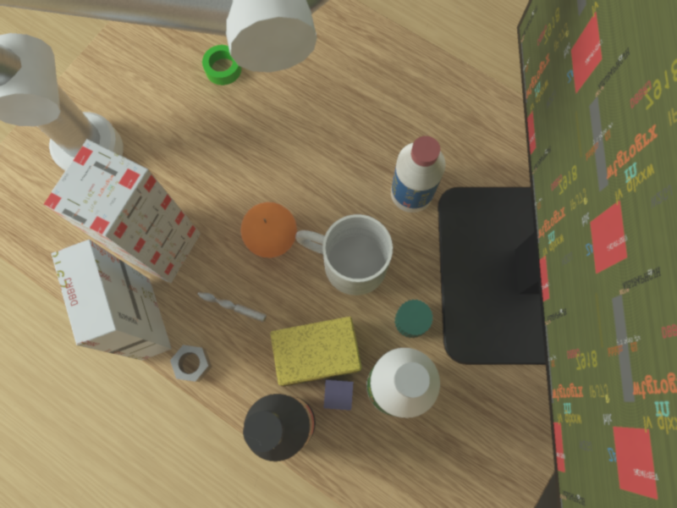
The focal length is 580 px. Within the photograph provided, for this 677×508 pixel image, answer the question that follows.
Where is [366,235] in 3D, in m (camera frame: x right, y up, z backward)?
(0.034, 0.022, -0.708)

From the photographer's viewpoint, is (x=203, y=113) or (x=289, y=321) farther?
(x=203, y=113)

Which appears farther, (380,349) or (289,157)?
(289,157)

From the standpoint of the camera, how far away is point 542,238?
580 mm

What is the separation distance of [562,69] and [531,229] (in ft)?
0.76

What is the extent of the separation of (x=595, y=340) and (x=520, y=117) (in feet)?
1.29

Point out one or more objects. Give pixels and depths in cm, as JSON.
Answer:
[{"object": "nut", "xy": [180, 359], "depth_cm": 67.0}, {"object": "sponge", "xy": [316, 351], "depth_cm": 64.6}]

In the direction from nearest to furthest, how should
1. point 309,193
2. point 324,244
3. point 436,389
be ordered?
1. point 436,389
2. point 324,244
3. point 309,193

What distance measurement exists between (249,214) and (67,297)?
22.2cm

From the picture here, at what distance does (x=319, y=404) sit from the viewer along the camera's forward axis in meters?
0.67

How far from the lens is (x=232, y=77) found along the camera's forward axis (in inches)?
30.21

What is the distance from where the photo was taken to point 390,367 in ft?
1.76

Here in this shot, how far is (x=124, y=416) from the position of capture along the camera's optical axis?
155.5 cm

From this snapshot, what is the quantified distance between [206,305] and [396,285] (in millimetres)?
232

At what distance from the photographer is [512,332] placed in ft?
2.23

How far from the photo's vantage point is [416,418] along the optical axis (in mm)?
666

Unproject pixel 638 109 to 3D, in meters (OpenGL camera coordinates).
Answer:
(0.202, 0.097, -0.391)

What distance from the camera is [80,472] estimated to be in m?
1.52
